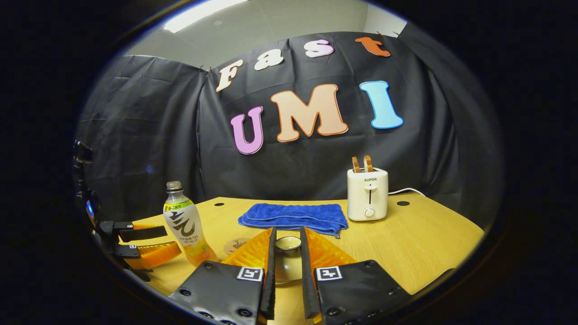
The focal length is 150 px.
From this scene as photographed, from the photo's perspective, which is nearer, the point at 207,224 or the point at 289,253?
the point at 289,253

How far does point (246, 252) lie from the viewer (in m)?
0.087

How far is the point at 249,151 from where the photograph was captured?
849 mm

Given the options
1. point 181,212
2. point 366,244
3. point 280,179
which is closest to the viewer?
point 181,212

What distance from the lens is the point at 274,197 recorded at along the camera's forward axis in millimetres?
813

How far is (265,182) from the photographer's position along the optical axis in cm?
82.7

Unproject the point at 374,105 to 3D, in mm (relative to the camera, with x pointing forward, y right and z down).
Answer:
(574, 427, -346)

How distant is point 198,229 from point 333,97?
821 mm

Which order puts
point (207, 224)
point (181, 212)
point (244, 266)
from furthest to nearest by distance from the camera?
point (207, 224) → point (181, 212) → point (244, 266)

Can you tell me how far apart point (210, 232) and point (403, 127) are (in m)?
0.916

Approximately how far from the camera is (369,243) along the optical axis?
0.839 ft

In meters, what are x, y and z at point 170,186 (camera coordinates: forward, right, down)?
(0.167, -0.187, 0.035)

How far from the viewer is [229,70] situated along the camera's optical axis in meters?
0.977

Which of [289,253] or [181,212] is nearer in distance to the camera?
[289,253]

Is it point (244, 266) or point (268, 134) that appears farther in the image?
point (268, 134)

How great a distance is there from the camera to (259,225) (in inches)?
16.17

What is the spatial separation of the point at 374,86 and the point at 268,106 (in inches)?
24.84

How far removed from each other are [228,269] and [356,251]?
295 mm

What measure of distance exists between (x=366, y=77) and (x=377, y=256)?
902 millimetres

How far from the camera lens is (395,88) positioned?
496 mm

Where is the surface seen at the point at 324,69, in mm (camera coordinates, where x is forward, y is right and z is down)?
(677, 217, -678)

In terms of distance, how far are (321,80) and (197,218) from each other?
900 mm

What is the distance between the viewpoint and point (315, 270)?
0.062 metres
